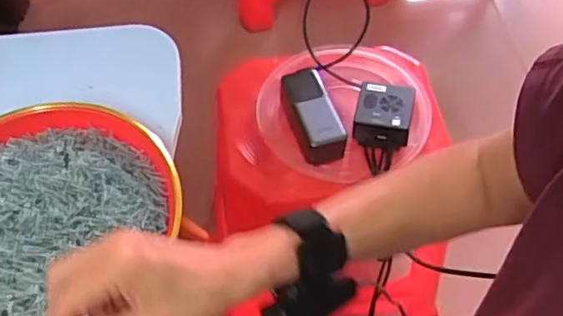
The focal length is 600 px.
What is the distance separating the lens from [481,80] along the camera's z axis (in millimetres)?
2077

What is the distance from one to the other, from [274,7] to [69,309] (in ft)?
4.459

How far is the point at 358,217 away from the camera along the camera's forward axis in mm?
407

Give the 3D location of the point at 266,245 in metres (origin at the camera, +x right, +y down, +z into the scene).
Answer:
(-0.010, 0.057, 0.387)

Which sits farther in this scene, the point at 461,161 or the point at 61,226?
the point at 61,226

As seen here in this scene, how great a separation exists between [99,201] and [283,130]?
1.273 feet

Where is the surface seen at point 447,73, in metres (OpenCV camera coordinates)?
(0.560, -0.284, 2.026)

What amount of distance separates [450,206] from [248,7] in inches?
50.98

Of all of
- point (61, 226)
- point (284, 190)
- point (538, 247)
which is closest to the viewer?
point (538, 247)

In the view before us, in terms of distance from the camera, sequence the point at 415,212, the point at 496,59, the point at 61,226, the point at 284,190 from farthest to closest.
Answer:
the point at 496,59 → the point at 284,190 → the point at 61,226 → the point at 415,212

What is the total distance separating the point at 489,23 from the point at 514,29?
115mm

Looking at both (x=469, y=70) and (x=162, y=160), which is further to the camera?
(x=469, y=70)

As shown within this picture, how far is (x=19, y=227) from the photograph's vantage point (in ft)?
1.551

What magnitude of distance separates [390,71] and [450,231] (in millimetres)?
528

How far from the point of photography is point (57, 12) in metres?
1.827

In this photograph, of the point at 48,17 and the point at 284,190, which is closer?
the point at 284,190

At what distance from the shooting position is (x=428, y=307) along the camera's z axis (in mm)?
1123

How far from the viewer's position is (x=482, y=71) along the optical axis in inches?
80.76

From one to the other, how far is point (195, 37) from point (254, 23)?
0.260m

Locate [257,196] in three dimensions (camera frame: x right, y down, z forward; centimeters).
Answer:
(-3.2, 5.1, 79.2)

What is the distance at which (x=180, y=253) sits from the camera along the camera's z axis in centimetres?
37.5

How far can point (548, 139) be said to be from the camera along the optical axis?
0.313m

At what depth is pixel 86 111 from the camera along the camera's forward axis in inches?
20.80
